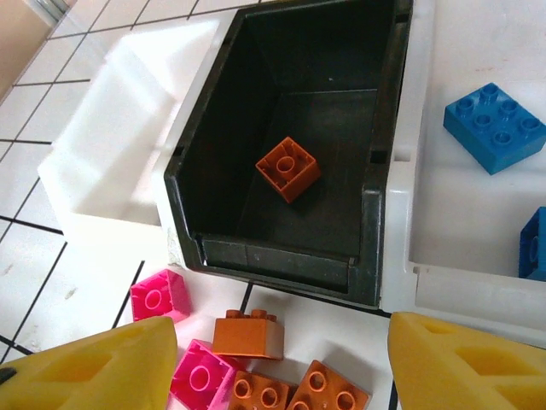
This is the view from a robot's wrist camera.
depth reading for the black tray at pixel <281, 260>:
18.5 cm
forward reach from the gripper tips to the adjoining white tray at pixel <478, 295>:
4.4 cm
gripper lateral delta to the black tray at pixel <281, 260>:
Right: 0.3 cm
the adjoining white tray at pixel <478, 295> offset left or right of the jaws:
Right: 8.6 cm
